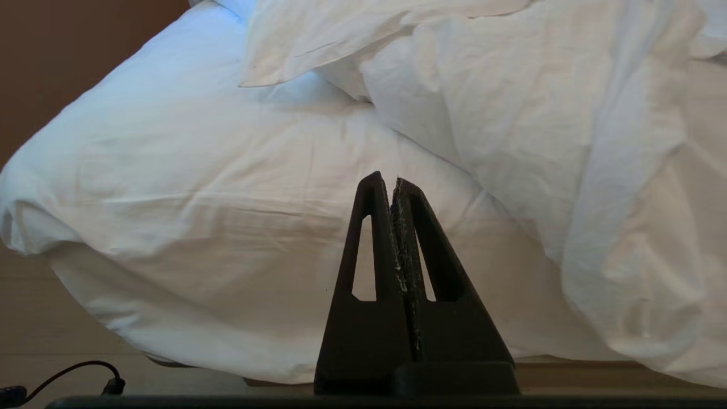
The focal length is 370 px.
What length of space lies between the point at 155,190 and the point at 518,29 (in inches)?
14.95

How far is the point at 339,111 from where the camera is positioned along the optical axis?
0.434 metres

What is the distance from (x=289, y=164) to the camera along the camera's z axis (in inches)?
14.97

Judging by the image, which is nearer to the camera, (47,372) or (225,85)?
(225,85)

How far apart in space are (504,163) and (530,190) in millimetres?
29

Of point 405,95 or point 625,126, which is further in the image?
point 405,95

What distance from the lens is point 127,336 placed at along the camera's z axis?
0.484 meters

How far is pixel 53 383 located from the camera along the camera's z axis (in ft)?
2.534

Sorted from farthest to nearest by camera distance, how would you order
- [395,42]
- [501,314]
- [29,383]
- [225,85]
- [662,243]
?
[29,383] > [225,85] > [501,314] > [395,42] > [662,243]

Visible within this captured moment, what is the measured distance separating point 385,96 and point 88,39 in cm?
166.9

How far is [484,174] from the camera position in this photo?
323 millimetres

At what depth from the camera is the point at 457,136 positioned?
32.8 centimetres

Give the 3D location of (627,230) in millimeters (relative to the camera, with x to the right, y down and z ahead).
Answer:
(185, 15, 258)

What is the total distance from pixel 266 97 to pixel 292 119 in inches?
2.38

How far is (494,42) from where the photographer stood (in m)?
0.311

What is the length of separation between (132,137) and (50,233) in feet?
0.419

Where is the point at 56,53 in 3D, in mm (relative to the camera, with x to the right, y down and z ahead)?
(-1109, -556, 1314)

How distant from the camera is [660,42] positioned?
277 millimetres

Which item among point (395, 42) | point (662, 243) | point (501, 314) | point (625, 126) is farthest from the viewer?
point (501, 314)

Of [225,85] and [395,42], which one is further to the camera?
[225,85]

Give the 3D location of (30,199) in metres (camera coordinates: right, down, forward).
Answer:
(-0.341, -0.009, 0.373)

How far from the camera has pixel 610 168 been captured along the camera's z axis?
0.254 m

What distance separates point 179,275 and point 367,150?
24.6 centimetres
